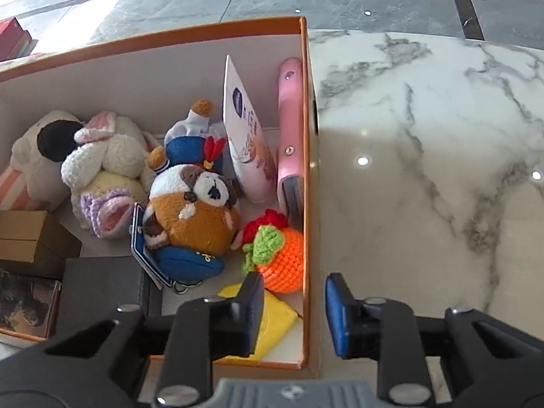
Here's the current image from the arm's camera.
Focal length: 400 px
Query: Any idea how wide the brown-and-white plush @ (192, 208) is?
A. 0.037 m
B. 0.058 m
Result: B
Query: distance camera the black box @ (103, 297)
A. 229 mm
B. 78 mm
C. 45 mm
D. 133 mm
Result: A
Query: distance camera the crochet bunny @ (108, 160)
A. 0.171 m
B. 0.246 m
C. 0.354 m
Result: B
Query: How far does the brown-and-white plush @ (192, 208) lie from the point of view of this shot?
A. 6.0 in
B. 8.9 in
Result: B
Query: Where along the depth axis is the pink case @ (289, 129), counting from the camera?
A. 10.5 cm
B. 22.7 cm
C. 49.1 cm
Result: B
